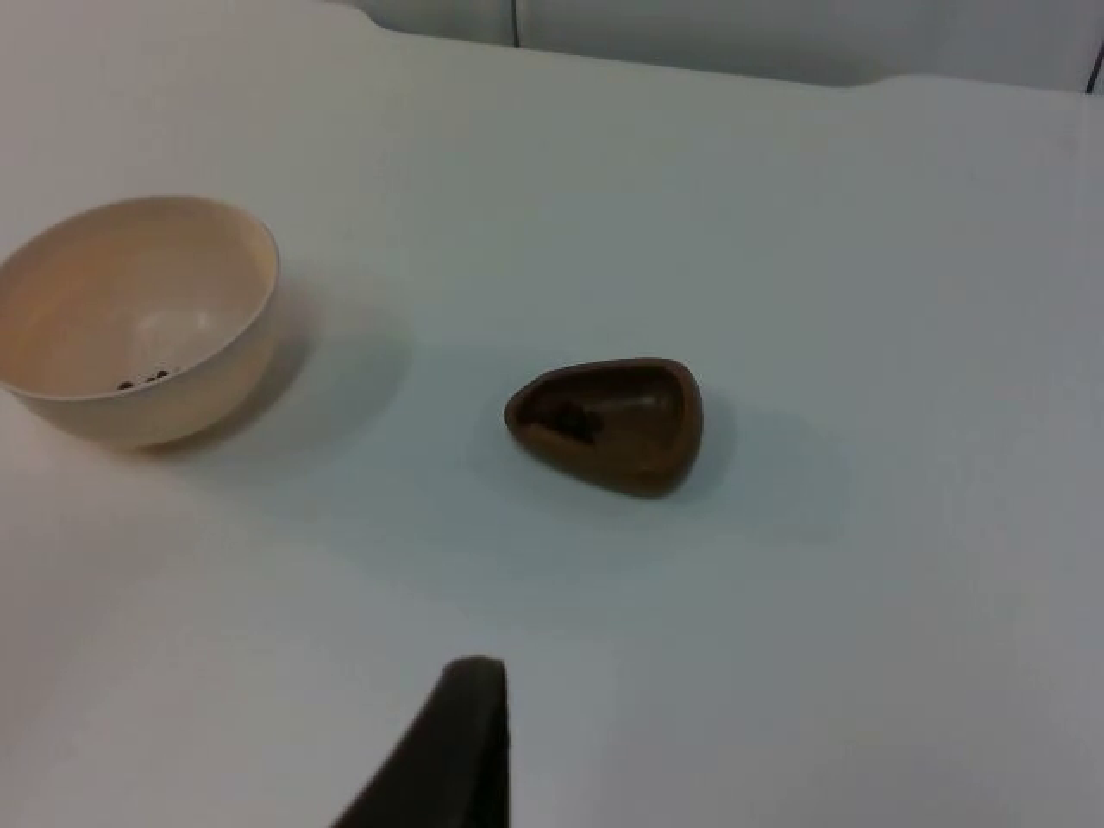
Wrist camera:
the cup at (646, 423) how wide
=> I'd put it at 9.2 cm.
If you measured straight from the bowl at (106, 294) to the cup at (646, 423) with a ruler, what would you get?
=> About 29.6 cm apart.
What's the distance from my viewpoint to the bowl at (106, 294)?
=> About 56.3 cm.
